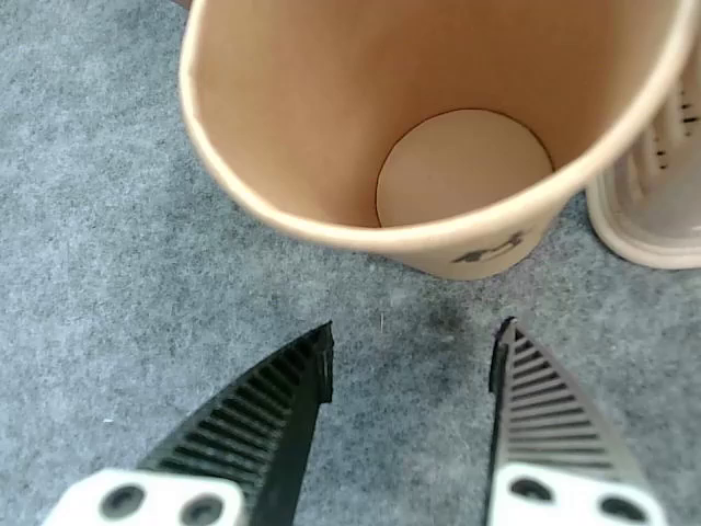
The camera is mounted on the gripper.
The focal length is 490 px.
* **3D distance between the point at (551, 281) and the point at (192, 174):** 13 cm
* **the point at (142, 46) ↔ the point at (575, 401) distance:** 20 cm
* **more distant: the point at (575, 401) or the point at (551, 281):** The point at (551, 281)
